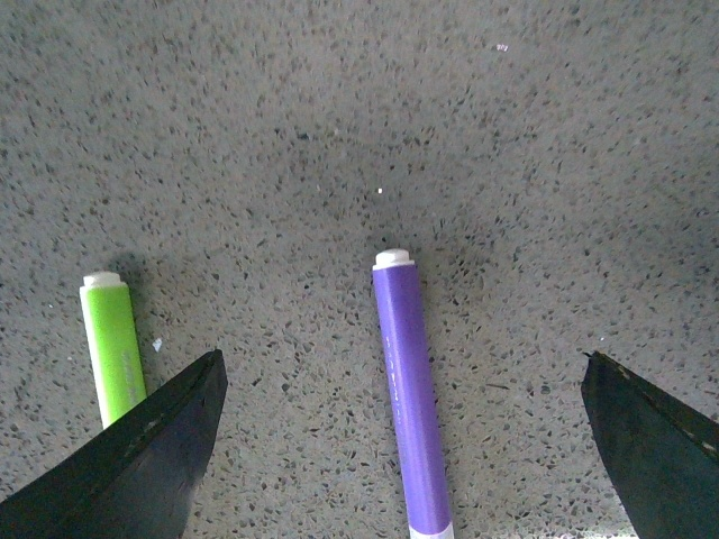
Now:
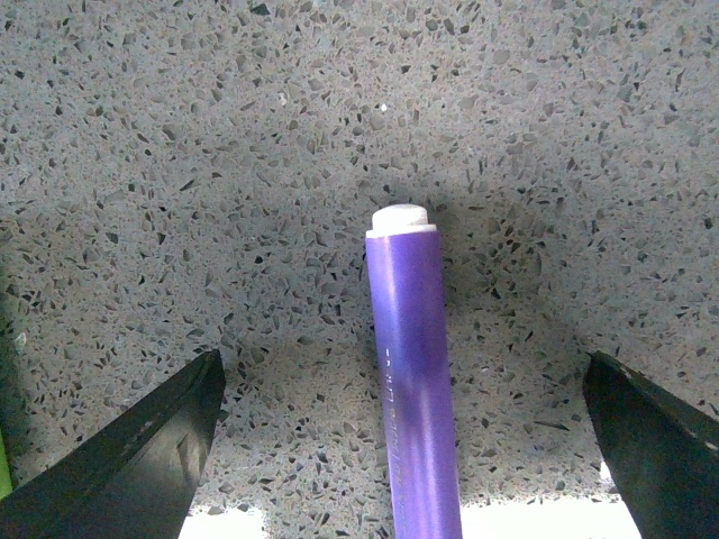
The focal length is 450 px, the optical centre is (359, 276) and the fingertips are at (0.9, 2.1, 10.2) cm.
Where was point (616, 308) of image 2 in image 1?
[533, 308]
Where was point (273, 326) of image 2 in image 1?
[316, 328]
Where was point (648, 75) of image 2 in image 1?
[540, 164]
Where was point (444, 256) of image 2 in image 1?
[421, 280]
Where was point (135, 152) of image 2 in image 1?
[229, 223]
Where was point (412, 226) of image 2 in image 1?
[400, 261]
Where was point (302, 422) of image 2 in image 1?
[336, 390]
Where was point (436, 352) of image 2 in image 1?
[418, 338]
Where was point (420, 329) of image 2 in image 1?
[408, 324]
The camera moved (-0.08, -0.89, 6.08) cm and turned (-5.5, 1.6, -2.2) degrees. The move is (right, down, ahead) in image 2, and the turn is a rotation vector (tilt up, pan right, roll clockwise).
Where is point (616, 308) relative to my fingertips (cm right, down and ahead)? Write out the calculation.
Match in image 1: (533, 308)
Lens distortion: small
Corrected for the turn = (533, 308) rotated by (5.5, -1.6, 2.2) degrees = (518, 271)
Parallax in x = 518 - 616 = -98 px
Pixels from centre = 518 - 359 = 159 px
Depth = (focal length * move right - pixels from centre * move ahead) / parallax = (450 * (-0.08) - 159 * 6.08) / (-98) = (-36 - 966.72) / (-98) = -1002.72 / (-98) = 10.2 cm
Right of the camera = (x - centre x) * depth / focal length = (616 - 359) * 10.2 / 450 = 5.8 cm
Down from the camera = (y - centre y) * depth / focal length = (308 - 276) * 10.2 / 450 = 0.7 cm
Offset = (right, down, depth) - fingertips = (5.8, 0.7, 10.2) - (0.9, 2.1, 10.2) = (4.9, -1.4, 0.0) cm
Would the fingertips close on that exact spot? maybe
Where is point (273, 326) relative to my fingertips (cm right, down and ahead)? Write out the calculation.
Match in image 1: (316, 328)
Lens distortion: small
Corrected for the turn = (316, 328) rotated by (5.5, -1.6, 2.2) degrees = (302, 283)
Parallax in y = 283 - 326 = -43 px
Pixels from centre = 283 - 276 = 7 px
Depth = (focal length * move down - pixels from centre * move ahead) / parallax = (450 * (-0.89) - 7 * 6.08) / (-43) = (-400.5 - 42.56) / (-43) = -443.06 / (-43) = 10.3 cm
Right of the camera = (x - centre x) * depth / focal length = (273 - 359) * 10.3 / 450 = -2.0 cm
Down from the camera = (y - centre y) * depth / focal length = (326 - 276) * 10.3 / 450 = 1.1 cm
Offset = (right, down, depth) - fingertips = (-2.0, 1.1, 10.3) - (0.9, 2.1, 10.2) = (-2.9, -1.0, 0.1) cm
Would the fingertips close on that exact spot? maybe
